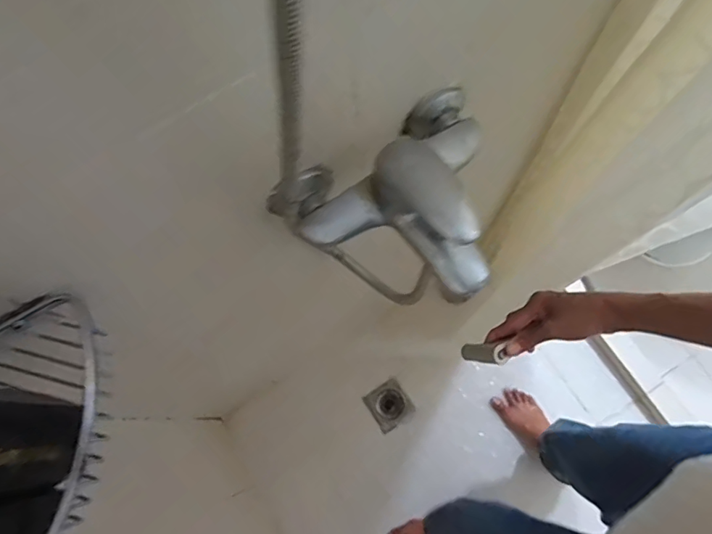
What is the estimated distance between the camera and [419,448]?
120.1cm

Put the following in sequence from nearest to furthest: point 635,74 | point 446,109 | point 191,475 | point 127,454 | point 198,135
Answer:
point 446,109 < point 635,74 < point 127,454 < point 191,475 < point 198,135

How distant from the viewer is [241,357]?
1.137m

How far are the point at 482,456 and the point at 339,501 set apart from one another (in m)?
0.355

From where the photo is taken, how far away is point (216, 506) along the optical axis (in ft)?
3.015

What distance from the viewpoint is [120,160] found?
100.2 centimetres

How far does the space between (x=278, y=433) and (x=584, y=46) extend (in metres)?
0.967

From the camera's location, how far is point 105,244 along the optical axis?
1.001 meters

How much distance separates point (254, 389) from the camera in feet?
3.736

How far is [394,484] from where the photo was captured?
3.866 feet

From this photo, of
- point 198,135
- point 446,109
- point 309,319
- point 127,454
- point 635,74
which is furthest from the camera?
point 309,319

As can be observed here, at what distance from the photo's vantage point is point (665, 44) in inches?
18.93

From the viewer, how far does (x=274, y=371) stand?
1163mm

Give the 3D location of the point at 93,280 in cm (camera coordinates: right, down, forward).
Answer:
(-52.5, 2.7, 98.8)

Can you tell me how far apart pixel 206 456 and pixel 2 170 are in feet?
2.152

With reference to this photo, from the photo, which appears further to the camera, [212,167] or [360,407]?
[360,407]

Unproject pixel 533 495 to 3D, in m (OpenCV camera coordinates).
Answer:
(0.416, 0.536, 1.158)

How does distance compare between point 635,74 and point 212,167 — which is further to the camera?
point 212,167

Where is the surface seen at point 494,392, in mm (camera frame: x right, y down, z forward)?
(332, 302, 1184)

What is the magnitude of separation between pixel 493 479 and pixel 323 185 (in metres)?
0.987

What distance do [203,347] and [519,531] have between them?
746 mm

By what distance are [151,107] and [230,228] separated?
29.6 cm

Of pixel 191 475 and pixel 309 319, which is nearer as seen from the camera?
pixel 191 475
